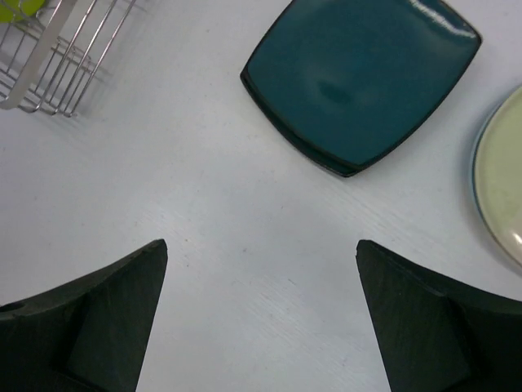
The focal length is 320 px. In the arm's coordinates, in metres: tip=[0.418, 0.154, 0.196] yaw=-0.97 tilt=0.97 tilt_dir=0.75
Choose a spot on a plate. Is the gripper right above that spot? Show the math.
Plate: at (347, 75)
Going straight down, the gripper lands at: (303, 240)
Gap right in the picture: about 0.051 m
Gap up in the picture: about 0.164 m
Picture right, in the arm's axes = (cos(yaw), sin(yaw)) = (cos(-0.97), sin(-0.97)) = (0.565, -0.825)
Picture up, in the arm's axes = (-sin(yaw), cos(yaw)) = (0.825, 0.565)
Move = gap right * picture right + gap up * picture up = 0.051 * (0.565, -0.825) + 0.164 * (0.825, 0.565) = (0.164, 0.051) m
New position = tip + move = (0.418, 0.154) + (0.164, 0.051) = (0.582, 0.205) m
Length of the move = sqrt(0.164^2 + 0.051^2) = 0.172 m
Lined up (within 0.02 m)? 0.172 >= 0.02, so no
